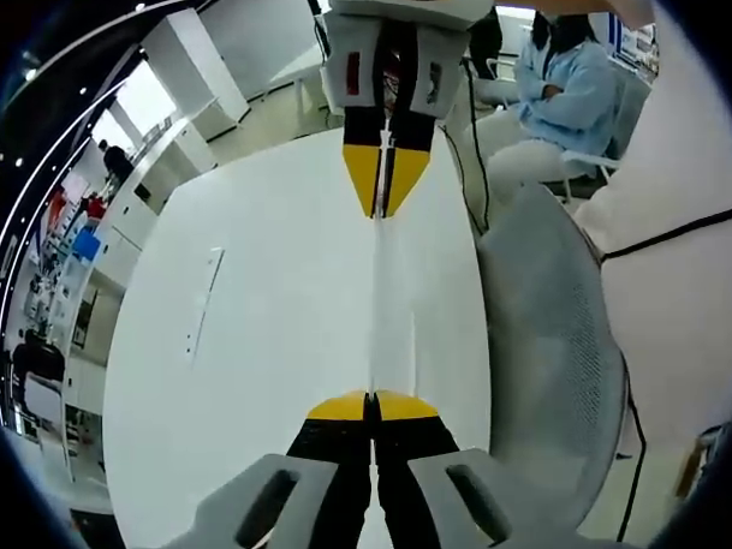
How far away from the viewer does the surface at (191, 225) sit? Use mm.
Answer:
roughly 692mm
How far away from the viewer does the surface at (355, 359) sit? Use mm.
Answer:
roughly 376mm
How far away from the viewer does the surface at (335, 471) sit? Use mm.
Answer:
roughly 53mm
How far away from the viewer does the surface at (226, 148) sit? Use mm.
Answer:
roughly 2611mm
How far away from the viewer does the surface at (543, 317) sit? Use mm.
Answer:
roughly 276mm
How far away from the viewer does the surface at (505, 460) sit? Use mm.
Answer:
roughly 240mm
